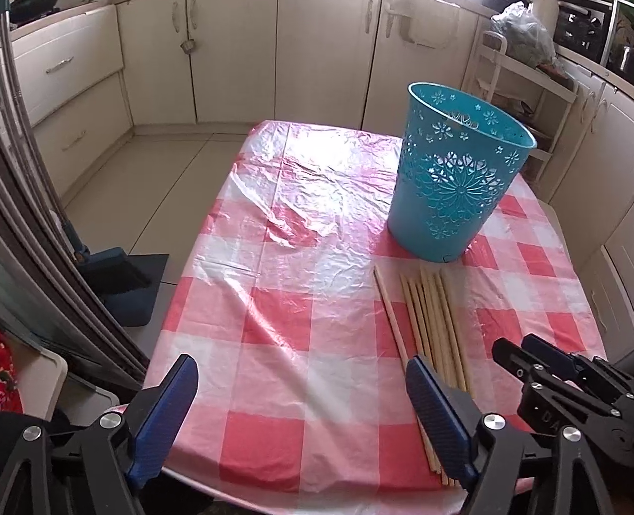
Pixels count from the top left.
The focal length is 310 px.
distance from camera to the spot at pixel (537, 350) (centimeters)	17.1
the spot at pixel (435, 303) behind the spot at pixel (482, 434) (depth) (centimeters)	20.5
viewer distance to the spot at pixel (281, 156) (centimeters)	41.6
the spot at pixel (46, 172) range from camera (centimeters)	35.9
